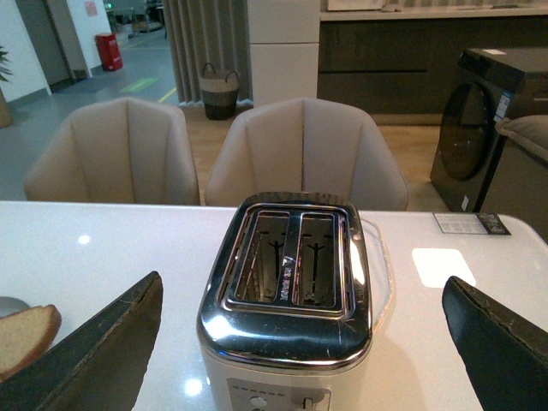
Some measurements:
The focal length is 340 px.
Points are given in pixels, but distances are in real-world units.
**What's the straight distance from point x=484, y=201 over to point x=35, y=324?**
1.986m

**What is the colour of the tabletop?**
The tabletop is white.

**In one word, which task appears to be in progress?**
Toasting

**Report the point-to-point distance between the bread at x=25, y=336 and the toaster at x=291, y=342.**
0.349m

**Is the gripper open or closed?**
It is open.

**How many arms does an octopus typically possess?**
An octopus typically possesses eight arms.

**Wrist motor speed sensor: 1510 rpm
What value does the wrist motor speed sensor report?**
1510 rpm

